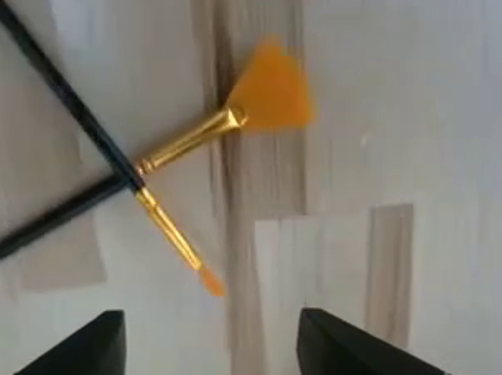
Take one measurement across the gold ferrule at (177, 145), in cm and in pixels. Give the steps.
Actual span: about 3.0 cm
Edges: (137, 166), (243, 112)
Apparent span = sqrt((243 - 137)^2 + (166 - 112)^2) = 119 px
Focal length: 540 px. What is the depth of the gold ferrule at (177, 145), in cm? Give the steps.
Distance = focal length * actual span / apparent span = 540 * 3.0 / 119 = 13.6 cm
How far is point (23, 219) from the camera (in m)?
0.149
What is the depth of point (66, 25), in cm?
12.9
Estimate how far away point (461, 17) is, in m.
0.126
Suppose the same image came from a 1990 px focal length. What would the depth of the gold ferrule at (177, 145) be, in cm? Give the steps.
Distance = focal length * actual span / apparent span = 1990 * 3.0 / 119 = 50.2 cm
